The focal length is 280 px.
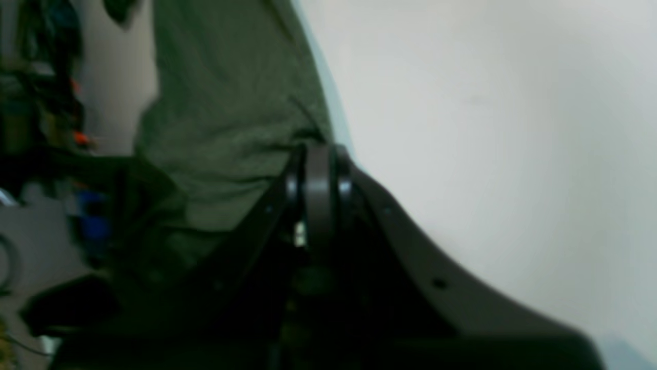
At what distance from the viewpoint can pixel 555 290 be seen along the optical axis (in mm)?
82

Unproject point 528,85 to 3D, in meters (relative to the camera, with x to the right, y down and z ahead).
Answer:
(0.058, -0.029, 0.081)

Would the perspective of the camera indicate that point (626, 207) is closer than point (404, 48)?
Yes

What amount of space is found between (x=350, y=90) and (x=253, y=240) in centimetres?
7.9

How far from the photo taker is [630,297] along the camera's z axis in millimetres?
71

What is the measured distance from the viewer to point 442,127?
0.324 feet

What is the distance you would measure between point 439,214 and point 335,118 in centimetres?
6.1

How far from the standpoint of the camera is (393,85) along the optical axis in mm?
109

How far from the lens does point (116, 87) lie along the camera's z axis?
14.48 inches

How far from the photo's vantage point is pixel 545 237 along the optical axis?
0.272 ft

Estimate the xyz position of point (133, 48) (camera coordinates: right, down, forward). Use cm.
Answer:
(-21.4, -14.9, 30.4)

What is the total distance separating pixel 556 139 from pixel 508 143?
12 mm

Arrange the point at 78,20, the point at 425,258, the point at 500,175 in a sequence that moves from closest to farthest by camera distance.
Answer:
1. the point at 425,258
2. the point at 500,175
3. the point at 78,20

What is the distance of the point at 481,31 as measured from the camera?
0.286 feet

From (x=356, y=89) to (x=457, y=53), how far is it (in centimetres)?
4.1

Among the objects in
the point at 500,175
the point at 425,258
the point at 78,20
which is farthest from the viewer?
the point at 78,20

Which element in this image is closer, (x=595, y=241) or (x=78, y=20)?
(x=595, y=241)

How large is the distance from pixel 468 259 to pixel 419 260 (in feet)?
0.149

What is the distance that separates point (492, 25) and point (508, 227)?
0.063 m

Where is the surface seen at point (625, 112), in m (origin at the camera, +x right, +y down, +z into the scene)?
(0.074, -0.018, 0.069)

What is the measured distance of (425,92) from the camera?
0.101m

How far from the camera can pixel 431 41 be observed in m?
0.097

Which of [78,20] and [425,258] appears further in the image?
[78,20]
